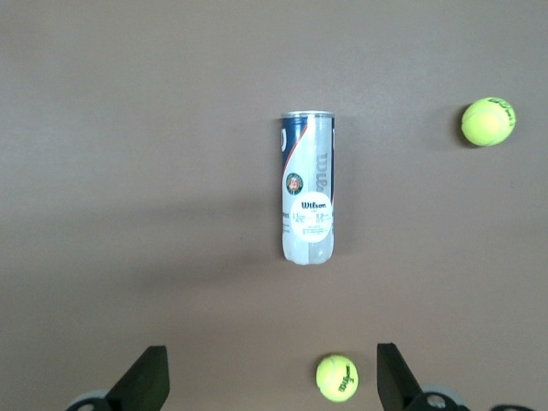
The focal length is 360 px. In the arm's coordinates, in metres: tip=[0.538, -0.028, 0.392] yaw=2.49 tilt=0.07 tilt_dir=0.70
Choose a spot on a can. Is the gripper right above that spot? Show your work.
Can: at (307, 188)
Where the gripper would land: (289, 220)
Error right in the image ≈ 0.025 m
Error up in the image ≈ 0.044 m
Image right, in the arm's axes = (cos(yaw), sin(yaw)) = (cos(2.49), sin(2.49)) = (-0.795, 0.606)
Image up, in the arm's axes = (-sin(yaw), cos(yaw)) = (-0.606, -0.795)
Move = error right * image right + error up * image up = 0.025 * (-0.795, 0.606) + 0.044 * (-0.606, -0.795) = (-0.047, -0.020) m
Goal = tip + move = (0.538, -0.028) + (-0.047, -0.020) = (0.491, -0.048) m
Distance to move = sqrt((-0.047)^2 + (-0.020)^2) = 0.051 m
Lined up (within 0.02 m)? 0.051 >= 0.02, so no
